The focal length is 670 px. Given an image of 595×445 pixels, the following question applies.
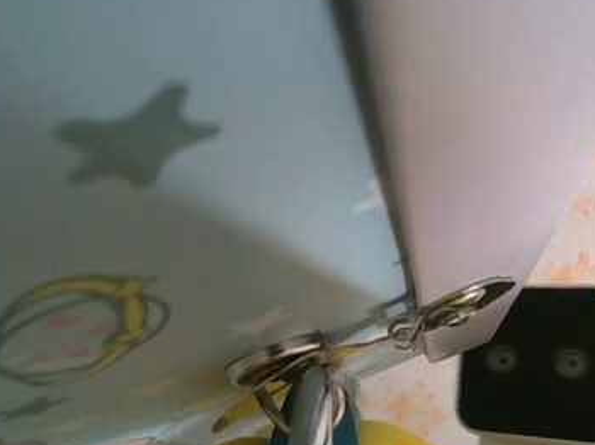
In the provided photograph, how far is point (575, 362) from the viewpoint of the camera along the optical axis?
0.17 m

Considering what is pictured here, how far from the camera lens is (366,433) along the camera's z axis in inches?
3.48

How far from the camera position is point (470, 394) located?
0.18 m

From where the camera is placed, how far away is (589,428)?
16.8cm

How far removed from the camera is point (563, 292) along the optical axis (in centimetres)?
18.3

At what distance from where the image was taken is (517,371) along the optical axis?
18.1 cm

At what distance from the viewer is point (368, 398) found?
0.62m

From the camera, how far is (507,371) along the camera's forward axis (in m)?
0.18

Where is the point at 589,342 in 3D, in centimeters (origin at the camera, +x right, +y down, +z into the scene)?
(7.7, 3.2, 17.6)

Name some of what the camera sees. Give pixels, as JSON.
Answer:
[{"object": "small metal clip", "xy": [463, 309]}, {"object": "cartoon-printed tin", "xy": [17, 68]}]
